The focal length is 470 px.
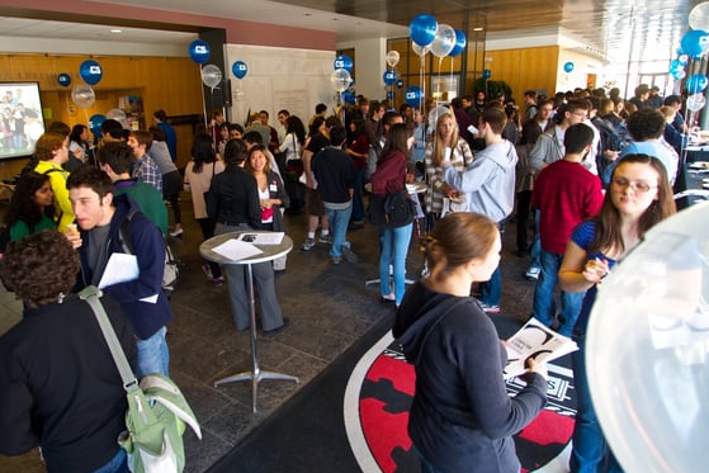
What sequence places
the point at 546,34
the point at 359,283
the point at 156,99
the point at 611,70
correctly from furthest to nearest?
the point at 611,70 > the point at 546,34 > the point at 156,99 > the point at 359,283

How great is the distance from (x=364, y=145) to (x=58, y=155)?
14.2 ft

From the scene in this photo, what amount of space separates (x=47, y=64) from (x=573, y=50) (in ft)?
61.4

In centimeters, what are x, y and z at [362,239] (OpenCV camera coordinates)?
(7, 2, 618)

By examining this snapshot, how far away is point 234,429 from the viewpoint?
9.12 ft

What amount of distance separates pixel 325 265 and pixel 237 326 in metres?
1.59

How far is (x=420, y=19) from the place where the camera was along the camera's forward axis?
5452 millimetres

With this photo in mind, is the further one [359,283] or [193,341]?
[359,283]

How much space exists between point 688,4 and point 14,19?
13163 millimetres

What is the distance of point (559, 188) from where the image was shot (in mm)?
3399

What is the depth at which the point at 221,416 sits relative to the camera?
2.88 metres

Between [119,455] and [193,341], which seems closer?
[119,455]

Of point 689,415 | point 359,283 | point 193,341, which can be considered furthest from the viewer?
point 359,283

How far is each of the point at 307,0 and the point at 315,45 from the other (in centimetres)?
522

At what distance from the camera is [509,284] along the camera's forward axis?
479 centimetres

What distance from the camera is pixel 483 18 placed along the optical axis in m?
10.6

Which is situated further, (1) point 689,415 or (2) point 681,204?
(2) point 681,204

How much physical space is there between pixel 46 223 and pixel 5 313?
2184mm

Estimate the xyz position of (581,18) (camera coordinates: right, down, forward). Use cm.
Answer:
(548, -535, 1182)

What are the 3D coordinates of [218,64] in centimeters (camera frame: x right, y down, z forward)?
(-280, -355, 918)

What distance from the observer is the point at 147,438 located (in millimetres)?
1438

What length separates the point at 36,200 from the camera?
8.92 feet

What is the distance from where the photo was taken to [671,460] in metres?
0.69
